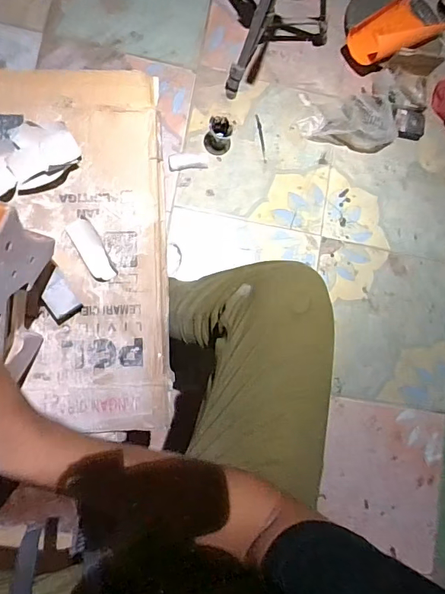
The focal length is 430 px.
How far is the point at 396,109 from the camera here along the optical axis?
3.844 ft

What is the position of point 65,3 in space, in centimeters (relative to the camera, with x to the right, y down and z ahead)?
(-39.9, -74.5, 107.3)

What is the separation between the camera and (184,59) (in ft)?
3.682

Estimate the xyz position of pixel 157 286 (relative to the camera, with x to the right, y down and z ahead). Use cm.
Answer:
(-9.6, -1.5, 63.4)

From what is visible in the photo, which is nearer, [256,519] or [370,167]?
[256,519]

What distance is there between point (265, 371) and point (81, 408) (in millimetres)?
283

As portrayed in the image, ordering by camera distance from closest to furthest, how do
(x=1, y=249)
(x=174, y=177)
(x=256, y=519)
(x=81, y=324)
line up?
(x=256, y=519)
(x=1, y=249)
(x=81, y=324)
(x=174, y=177)

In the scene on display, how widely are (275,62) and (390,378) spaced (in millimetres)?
895

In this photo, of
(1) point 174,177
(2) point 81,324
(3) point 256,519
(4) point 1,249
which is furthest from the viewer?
(1) point 174,177

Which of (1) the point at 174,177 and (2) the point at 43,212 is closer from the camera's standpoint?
(2) the point at 43,212

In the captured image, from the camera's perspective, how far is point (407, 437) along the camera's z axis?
1101 millimetres

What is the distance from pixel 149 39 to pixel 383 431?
116.8 cm

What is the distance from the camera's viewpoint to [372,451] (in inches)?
42.73

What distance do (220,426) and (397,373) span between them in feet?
2.534

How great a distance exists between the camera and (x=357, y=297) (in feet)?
3.703

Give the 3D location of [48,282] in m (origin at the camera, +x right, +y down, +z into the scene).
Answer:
(-0.242, -0.019, 0.587)

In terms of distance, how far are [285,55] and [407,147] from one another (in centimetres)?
41.5

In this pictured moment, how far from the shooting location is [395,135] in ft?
3.786

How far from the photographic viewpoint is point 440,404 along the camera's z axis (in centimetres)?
112.1

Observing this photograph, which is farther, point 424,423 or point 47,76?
point 424,423

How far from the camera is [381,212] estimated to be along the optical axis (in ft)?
3.840

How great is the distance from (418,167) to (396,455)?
0.754 metres

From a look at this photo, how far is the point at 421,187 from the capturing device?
1.180 metres
